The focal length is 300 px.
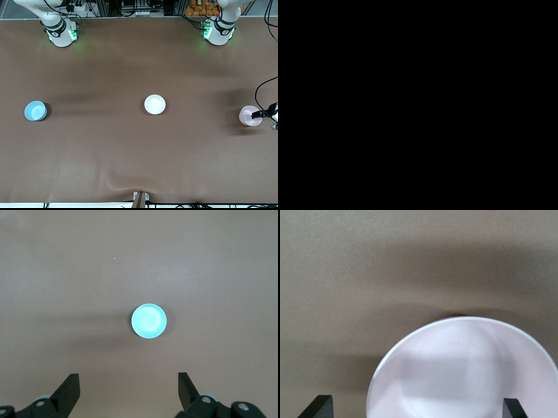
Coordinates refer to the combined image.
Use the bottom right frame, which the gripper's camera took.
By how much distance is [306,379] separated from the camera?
223 millimetres

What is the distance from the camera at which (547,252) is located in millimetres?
198

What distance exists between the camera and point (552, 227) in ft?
0.64

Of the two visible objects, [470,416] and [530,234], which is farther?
[470,416]

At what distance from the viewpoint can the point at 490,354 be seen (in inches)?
8.35

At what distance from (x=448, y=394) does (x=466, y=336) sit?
0.05m

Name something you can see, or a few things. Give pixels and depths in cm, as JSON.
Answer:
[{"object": "pink bowl", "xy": [458, 392], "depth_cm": 22.1}]

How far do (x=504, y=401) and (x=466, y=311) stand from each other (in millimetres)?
79

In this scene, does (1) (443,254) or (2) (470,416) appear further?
(2) (470,416)

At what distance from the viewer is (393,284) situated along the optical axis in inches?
8.08

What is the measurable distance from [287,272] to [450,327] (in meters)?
0.12

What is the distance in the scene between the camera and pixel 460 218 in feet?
0.64

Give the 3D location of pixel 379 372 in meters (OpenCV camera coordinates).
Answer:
(-0.023, 0.034, 0.176)

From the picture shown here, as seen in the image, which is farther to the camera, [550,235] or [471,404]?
[471,404]

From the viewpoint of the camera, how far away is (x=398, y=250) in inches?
7.87

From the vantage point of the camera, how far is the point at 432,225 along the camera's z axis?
0.20 m

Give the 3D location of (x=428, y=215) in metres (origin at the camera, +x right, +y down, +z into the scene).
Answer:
(0.007, -0.066, 0.194)

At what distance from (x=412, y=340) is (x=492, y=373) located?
64 millimetres
